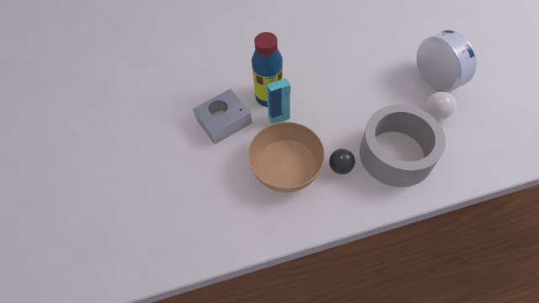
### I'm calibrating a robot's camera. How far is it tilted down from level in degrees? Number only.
59

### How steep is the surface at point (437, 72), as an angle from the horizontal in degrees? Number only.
90

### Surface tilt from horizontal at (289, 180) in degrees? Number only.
0

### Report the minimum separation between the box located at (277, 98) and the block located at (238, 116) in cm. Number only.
2.6

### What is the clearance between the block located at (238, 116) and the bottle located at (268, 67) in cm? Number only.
2.8

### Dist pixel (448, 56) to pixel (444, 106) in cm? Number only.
6.8

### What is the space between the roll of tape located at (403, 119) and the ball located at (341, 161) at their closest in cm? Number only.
1.3

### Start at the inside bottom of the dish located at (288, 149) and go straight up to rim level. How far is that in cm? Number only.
3.2

